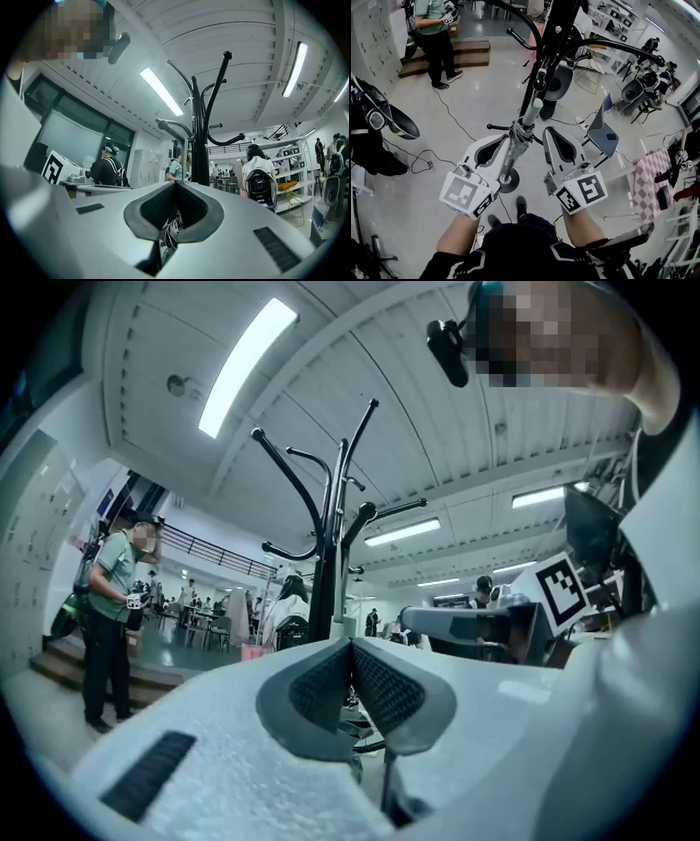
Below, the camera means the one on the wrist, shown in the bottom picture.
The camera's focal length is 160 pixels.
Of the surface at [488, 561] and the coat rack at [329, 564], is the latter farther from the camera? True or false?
false
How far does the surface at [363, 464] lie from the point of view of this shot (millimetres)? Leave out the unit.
1720
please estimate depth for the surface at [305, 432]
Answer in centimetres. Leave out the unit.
137.8
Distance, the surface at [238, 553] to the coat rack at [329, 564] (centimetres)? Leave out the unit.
703.4
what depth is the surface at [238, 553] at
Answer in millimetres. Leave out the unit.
5762
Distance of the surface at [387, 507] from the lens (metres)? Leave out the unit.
2.318
